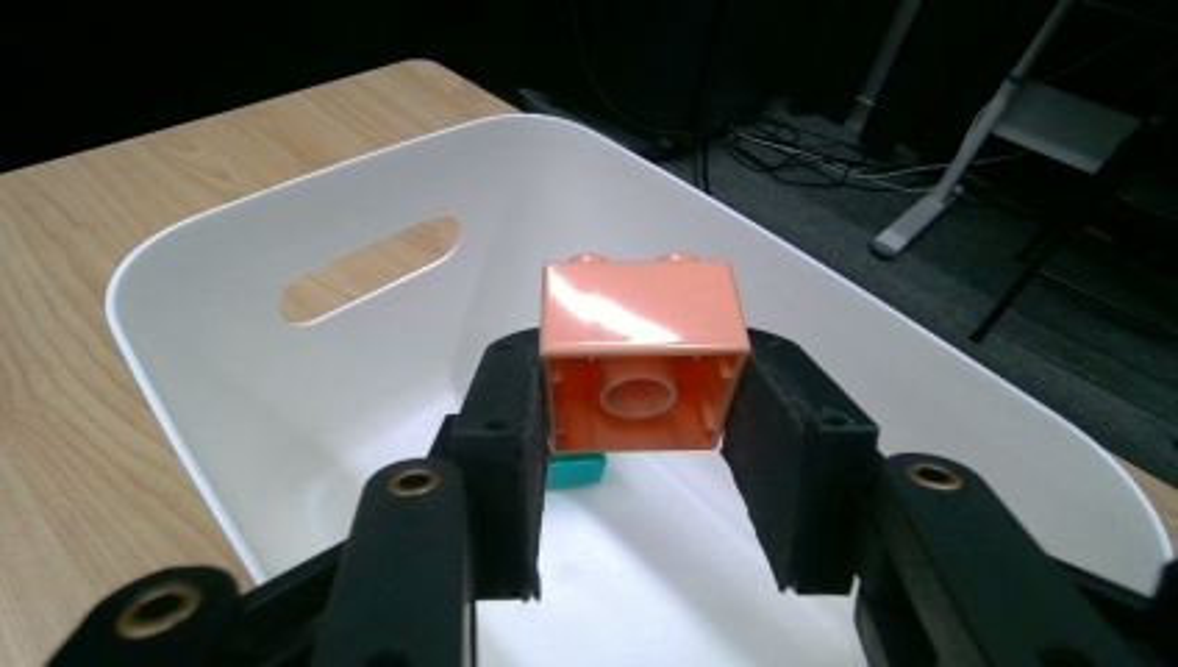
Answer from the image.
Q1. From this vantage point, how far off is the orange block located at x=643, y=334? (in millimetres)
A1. 91mm

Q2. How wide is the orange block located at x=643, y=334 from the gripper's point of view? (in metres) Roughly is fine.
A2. 0.03m

